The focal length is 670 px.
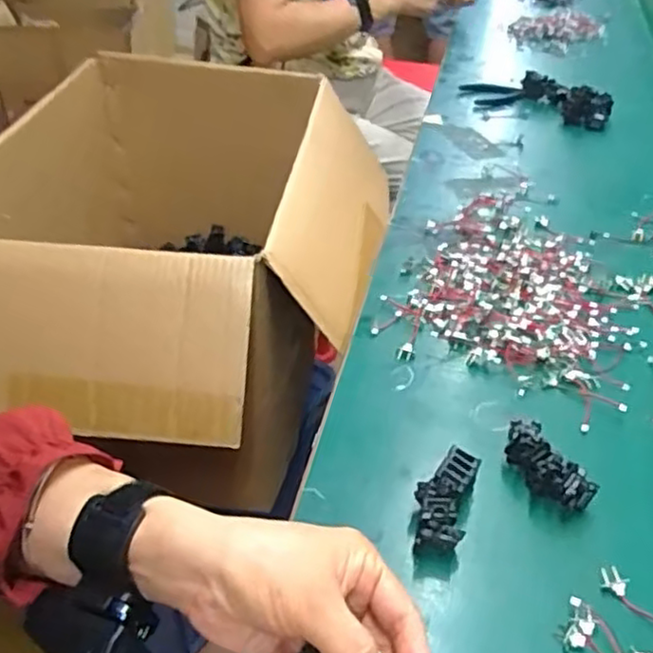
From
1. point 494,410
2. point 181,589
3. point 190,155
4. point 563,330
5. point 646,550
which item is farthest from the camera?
point 190,155

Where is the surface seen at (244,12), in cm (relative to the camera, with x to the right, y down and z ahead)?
(-13.2, -50.5, 108.1)

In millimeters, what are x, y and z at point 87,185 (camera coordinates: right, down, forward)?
(-402, -237, 1131)

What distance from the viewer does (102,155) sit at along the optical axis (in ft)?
3.650

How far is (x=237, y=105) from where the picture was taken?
3.388 ft

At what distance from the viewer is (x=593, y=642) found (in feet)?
1.178

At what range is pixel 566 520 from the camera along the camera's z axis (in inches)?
16.62

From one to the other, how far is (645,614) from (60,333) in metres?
0.504

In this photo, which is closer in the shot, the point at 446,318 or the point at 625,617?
the point at 625,617

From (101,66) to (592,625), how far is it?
3.318 feet

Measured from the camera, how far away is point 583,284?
0.604 meters

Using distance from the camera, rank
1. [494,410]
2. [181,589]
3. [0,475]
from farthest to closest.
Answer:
[494,410] > [0,475] > [181,589]

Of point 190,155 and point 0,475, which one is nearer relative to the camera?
point 0,475

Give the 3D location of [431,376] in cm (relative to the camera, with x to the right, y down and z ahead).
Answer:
(8.2, 3.9, 52.5)

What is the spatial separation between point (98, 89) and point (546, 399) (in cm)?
87.9

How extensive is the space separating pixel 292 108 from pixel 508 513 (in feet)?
2.471

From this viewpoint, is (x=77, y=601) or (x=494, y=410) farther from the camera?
(x=494, y=410)

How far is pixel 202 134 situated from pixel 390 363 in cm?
68.5

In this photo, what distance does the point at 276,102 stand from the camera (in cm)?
101.5

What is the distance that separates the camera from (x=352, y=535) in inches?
12.92

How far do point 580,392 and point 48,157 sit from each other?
95.0 cm

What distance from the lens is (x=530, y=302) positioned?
22.56 inches

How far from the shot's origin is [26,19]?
8.086ft
